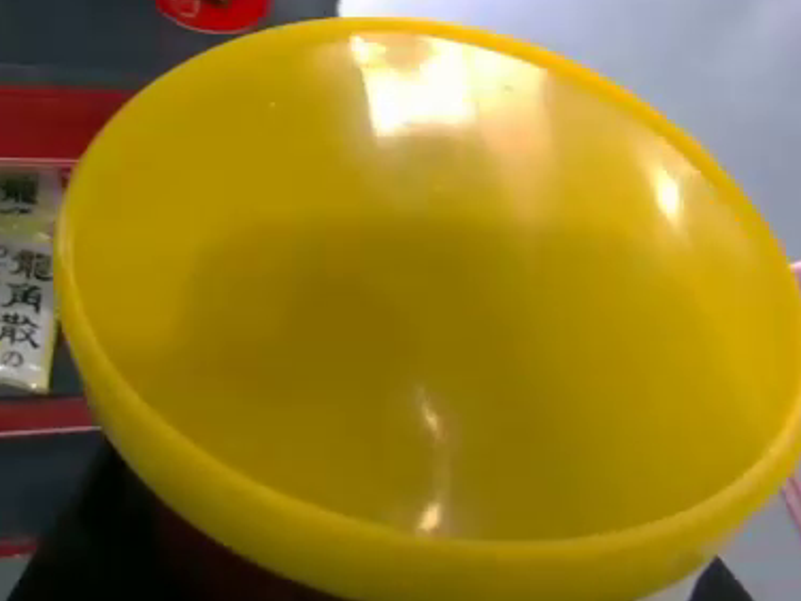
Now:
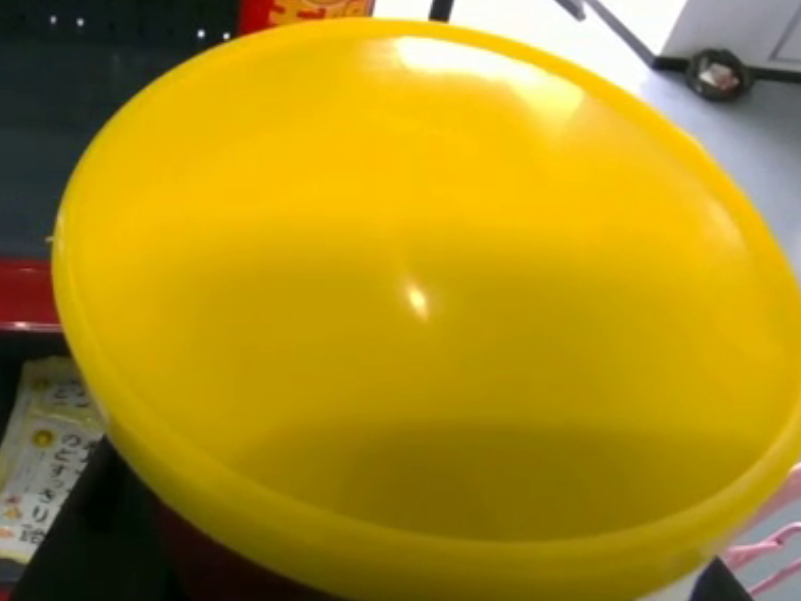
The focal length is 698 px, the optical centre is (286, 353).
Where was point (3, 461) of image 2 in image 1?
out of view
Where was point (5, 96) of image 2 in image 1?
out of view
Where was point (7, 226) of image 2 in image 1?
out of view
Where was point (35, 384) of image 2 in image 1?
out of view
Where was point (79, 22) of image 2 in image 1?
out of view
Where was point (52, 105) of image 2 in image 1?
out of view
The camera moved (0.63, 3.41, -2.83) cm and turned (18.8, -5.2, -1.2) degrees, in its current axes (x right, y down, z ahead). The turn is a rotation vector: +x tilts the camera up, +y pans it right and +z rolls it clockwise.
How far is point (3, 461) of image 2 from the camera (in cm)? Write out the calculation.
Match in image 1: out of view, so can't triangulate
Depth ≈ 75.2 cm
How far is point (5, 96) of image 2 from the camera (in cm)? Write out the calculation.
Match in image 1: out of view, so can't triangulate
Depth ≈ 50.2 cm
